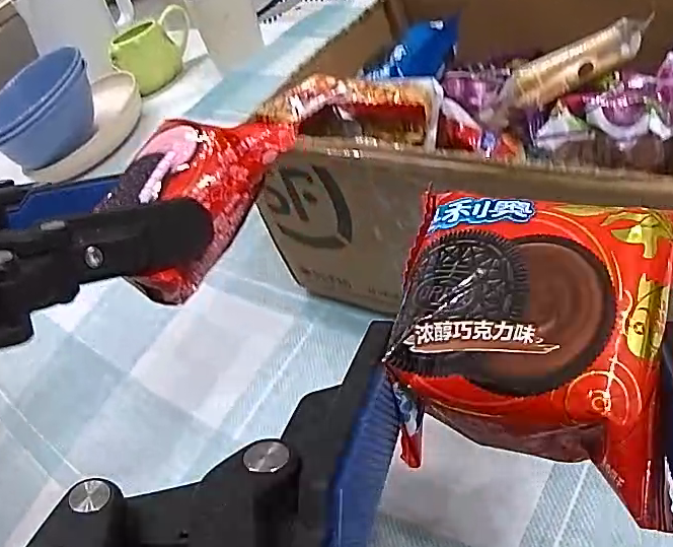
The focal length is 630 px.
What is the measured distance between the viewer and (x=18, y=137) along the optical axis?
77.6cm

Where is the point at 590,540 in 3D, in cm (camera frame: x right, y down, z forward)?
(9.9, 11.8, 23.4)

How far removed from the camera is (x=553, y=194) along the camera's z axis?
8.68 inches

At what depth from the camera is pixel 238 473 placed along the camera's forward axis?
0.083 meters

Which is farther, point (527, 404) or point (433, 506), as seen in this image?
point (433, 506)

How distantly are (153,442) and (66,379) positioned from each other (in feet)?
0.350

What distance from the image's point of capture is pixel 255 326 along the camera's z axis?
1.318 ft

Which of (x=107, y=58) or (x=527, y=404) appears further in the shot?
(x=107, y=58)

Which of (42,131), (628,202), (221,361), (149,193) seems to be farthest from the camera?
(42,131)

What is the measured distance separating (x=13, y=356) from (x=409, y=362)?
0.451m

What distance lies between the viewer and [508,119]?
0.961ft

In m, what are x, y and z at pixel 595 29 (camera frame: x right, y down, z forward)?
(0.154, -0.149, 0.336)

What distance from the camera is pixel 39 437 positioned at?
38.6 cm

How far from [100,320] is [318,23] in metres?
0.483

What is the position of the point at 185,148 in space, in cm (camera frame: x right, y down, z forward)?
(-4.5, -3.4, 17.5)

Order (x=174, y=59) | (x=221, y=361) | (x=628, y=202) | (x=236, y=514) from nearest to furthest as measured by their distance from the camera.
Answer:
1. (x=236, y=514)
2. (x=628, y=202)
3. (x=221, y=361)
4. (x=174, y=59)

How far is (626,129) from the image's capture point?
25.2 cm

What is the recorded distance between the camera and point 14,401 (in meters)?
0.419

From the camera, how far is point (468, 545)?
10.02 inches

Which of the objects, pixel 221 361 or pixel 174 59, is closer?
pixel 221 361

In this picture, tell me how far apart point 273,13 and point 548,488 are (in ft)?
8.597

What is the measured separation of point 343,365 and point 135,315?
175 mm

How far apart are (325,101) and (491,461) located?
0.605 feet
